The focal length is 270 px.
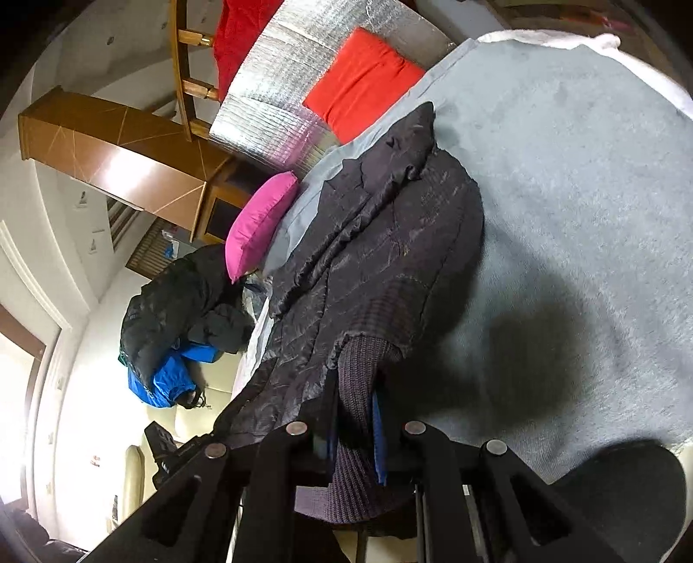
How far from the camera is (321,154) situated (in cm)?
105.5

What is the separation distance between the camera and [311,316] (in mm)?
428

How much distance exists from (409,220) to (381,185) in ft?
0.303

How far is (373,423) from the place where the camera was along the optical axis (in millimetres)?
86

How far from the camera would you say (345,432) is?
9.6 centimetres

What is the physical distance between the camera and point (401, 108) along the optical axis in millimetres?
511

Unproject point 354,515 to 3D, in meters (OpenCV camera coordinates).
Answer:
(0.002, 0.086, 0.086)

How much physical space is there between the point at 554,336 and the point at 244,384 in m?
0.843

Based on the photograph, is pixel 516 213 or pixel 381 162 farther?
pixel 381 162

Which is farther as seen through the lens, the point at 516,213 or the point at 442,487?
the point at 516,213

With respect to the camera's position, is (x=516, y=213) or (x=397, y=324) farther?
(x=516, y=213)

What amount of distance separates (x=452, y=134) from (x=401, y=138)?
0.240ft

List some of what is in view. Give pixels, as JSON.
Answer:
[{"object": "blanket", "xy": [585, 195]}]

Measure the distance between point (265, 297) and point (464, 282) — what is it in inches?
32.81

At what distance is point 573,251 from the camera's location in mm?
132

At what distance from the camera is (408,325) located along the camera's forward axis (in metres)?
0.128

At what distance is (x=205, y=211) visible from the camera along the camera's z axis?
1092 mm

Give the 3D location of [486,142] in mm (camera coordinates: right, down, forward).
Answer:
(151, -183, 230)
